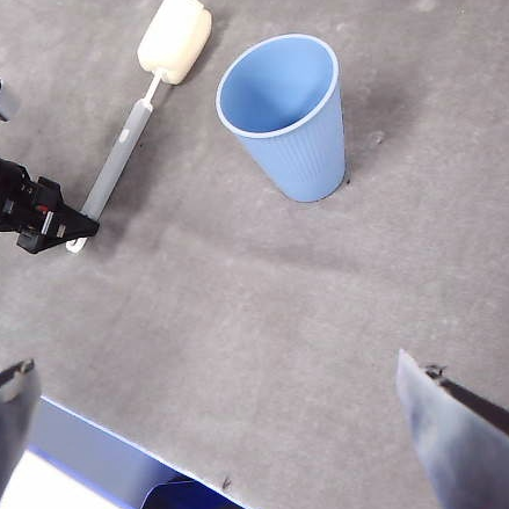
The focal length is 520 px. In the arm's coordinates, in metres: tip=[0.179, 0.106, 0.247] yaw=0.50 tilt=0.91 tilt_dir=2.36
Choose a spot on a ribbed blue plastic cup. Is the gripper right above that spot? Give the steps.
Ribbed blue plastic cup: pixel (280, 92)
Spot straight below the gripper: (346, 483)
Error right in the image: about -0.012 m
Error up in the image: about 0.262 m
Image right, in the arm's axes = (cos(yaw), sin(yaw)) = (cos(0.50), sin(0.50)) = (0.878, 0.479)
Image up, in the arm's axes = (-sin(yaw), cos(yaw)) = (-0.479, 0.878)
Move = error right * image right + error up * image up = -0.012 * (0.878, 0.479) + 0.262 * (-0.479, 0.878) = (-0.136, 0.224) m
Target = tip + move = (0.179, 0.106) + (-0.136, 0.224) = (0.043, 0.330) m
Distance to move = sqrt((-0.136)^2 + 0.224^2) = 0.262 m
Lined up (within 0.02 m)? 0.262 >= 0.02, so no
